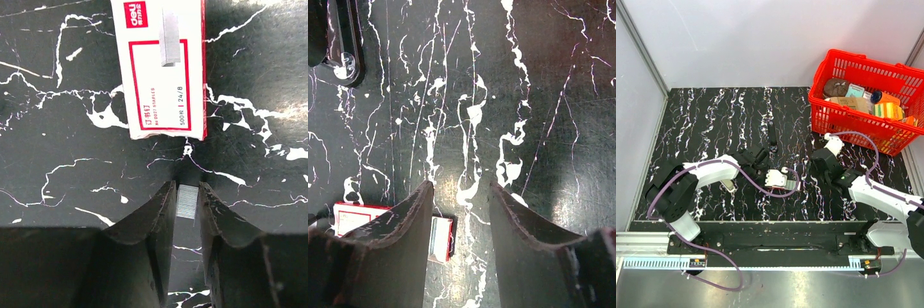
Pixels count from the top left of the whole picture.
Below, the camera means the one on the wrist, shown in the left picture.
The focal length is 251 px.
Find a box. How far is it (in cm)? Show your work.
Pixel: (166, 84)
Edges: (120, 70), (205, 69)
Span in pixels = sqrt((205 - 120)^2 + (70 - 69)^2) = 85 px
Actual span: about 4.0 cm
Depth = focal length * actual span / span in pixels = 251 * 4.0 / 85 = 11.8 cm
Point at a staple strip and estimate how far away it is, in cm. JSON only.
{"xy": [187, 202], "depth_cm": 15.9}
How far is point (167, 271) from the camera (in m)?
0.116
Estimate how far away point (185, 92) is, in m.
0.117
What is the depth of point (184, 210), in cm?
16.2
